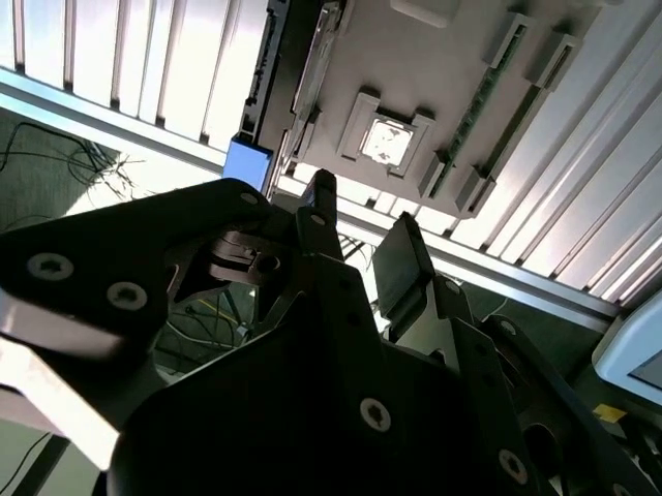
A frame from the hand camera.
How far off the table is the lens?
34.5 cm.
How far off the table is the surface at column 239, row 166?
16.0 cm.
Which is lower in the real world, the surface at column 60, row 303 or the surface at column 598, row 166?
The surface at column 598, row 166.
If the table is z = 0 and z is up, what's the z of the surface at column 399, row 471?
31.0 cm.
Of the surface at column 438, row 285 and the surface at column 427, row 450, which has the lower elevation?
The surface at column 438, row 285.
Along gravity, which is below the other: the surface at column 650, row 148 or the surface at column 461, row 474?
The surface at column 650, row 148.
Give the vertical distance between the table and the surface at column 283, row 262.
25.3 cm.
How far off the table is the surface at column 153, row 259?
28.3 cm.
